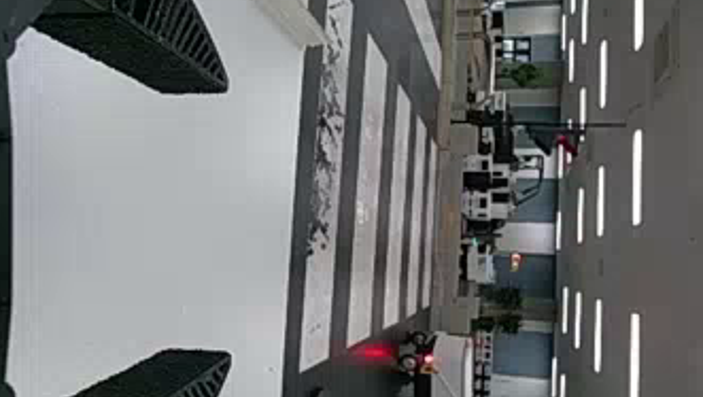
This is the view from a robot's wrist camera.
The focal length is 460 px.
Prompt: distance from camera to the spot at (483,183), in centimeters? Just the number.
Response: 911.7

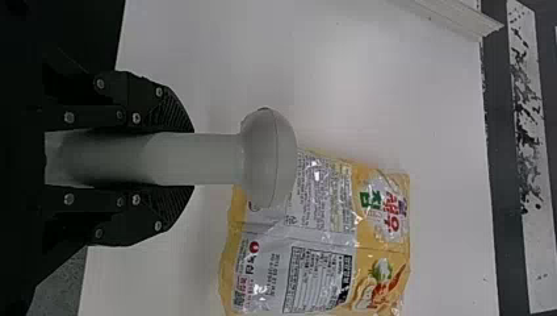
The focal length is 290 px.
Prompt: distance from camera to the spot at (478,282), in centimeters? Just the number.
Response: 46.2

